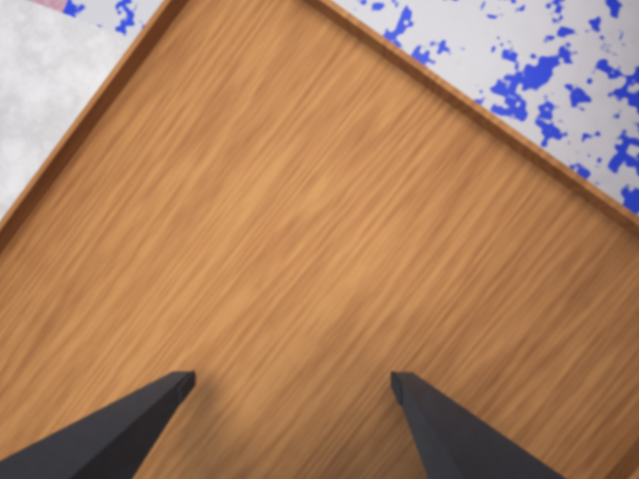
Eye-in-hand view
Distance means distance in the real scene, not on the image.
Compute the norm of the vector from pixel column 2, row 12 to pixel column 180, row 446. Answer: 22.5 cm.
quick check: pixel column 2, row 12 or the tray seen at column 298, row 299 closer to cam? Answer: The tray seen at column 298, row 299.
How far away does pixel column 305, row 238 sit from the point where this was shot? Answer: 16.7 cm.
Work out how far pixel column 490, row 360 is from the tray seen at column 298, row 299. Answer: 8.5 cm.
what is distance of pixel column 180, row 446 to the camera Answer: 16.4 cm.
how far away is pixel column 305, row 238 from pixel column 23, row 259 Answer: 13.3 cm.
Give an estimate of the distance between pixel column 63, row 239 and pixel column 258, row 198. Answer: 9.4 cm.
